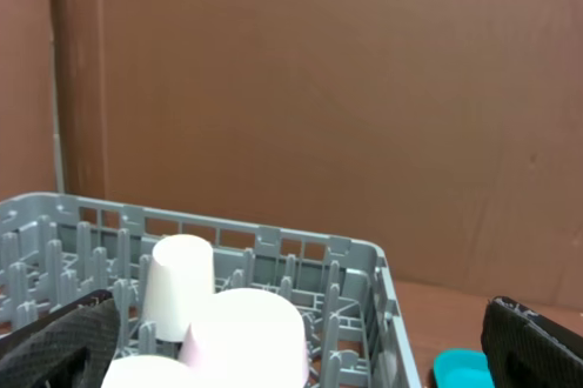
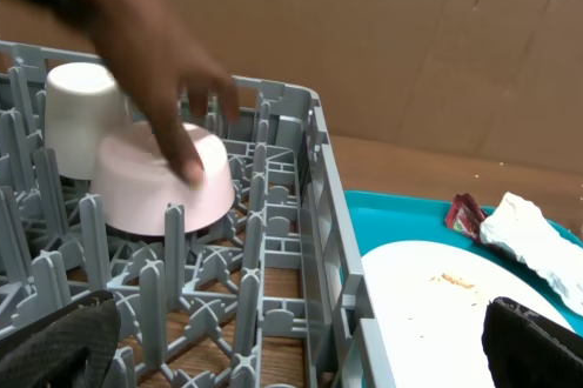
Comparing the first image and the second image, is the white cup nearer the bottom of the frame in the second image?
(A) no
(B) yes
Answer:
(A)
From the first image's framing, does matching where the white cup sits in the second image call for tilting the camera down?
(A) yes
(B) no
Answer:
(A)
